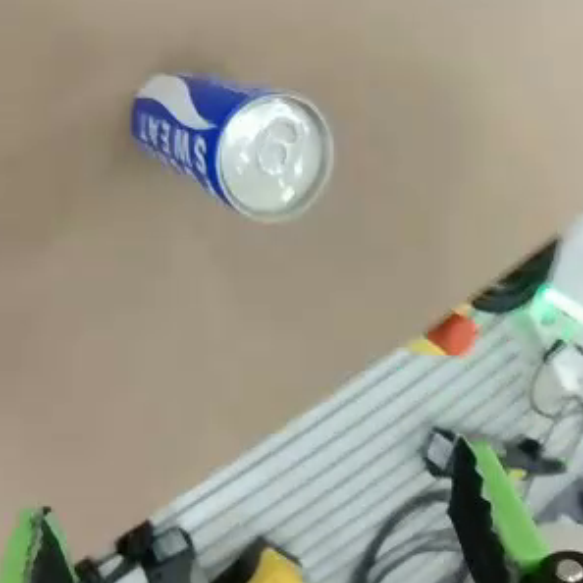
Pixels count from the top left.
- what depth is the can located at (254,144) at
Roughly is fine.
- Its depth is about 28 centimeters.
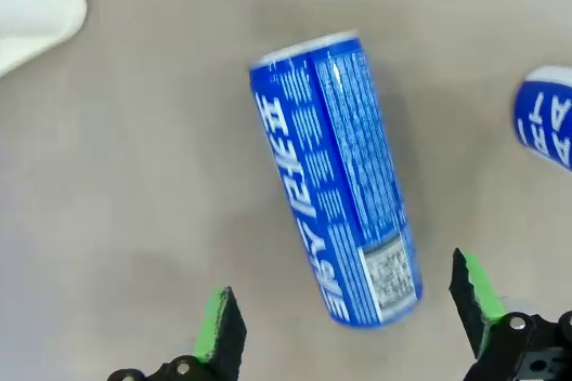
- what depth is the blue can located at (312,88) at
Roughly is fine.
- Its depth is about 15 centimeters.
